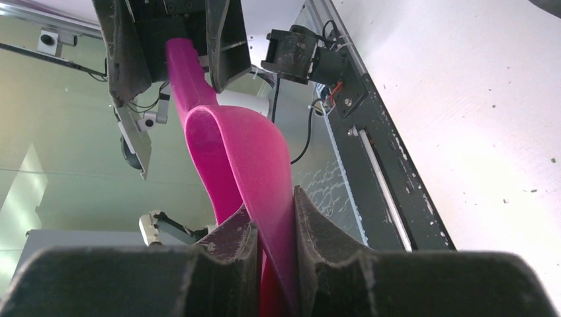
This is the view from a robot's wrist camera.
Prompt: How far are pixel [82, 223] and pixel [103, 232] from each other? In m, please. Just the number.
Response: 0.13

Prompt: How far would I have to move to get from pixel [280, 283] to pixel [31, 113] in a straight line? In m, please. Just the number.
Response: 1.67

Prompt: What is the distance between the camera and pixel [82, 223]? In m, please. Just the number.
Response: 1.71

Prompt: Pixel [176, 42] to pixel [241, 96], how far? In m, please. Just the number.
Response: 0.64

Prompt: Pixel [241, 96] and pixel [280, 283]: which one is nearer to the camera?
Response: pixel [280, 283]

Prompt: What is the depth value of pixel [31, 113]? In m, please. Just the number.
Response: 1.28

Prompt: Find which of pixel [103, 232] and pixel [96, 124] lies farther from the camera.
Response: pixel [103, 232]

